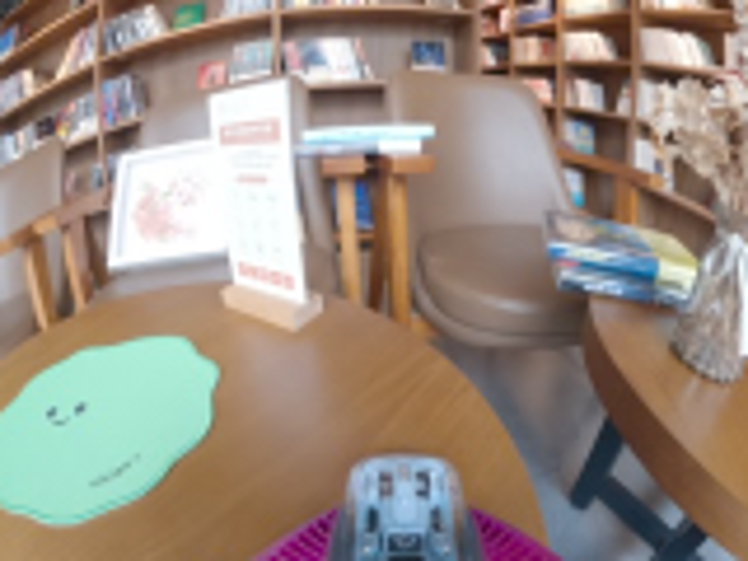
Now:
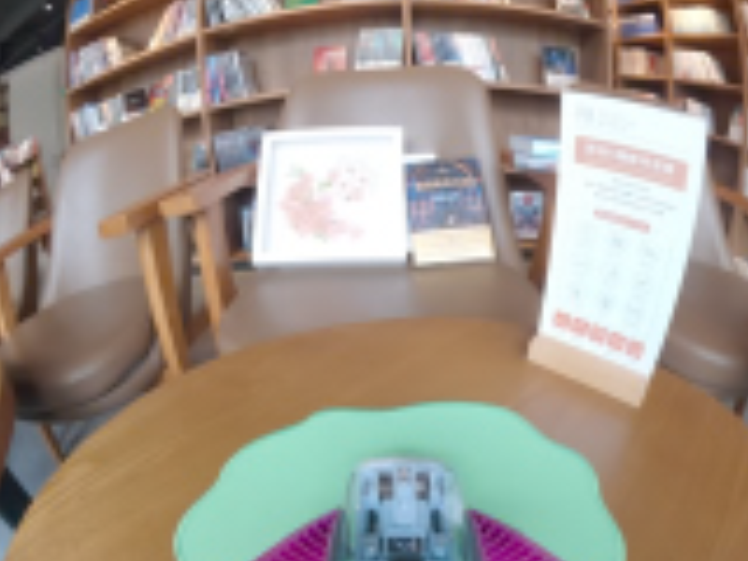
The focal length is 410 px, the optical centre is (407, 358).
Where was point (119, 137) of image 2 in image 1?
[20, 169]
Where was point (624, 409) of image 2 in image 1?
[282, 333]
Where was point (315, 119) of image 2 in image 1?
[163, 137]
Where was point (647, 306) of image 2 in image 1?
[283, 242]
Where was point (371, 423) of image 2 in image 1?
[103, 355]
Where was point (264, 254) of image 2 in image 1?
[118, 259]
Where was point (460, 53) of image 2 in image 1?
[326, 57]
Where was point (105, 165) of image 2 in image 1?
[9, 193]
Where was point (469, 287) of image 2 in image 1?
hidden
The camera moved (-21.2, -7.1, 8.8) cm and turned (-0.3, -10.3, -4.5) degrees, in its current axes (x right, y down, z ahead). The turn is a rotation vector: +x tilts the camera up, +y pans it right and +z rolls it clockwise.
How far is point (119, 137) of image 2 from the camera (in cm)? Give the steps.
Same point in image 1: (20, 169)
Lens distortion: too large to triangulate
Depth by eye ≈ 70.7 cm
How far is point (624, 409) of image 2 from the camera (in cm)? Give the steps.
Same point in image 1: (282, 333)
Lens distortion: too large to triangulate
Depth by eye ≈ 28.4 cm
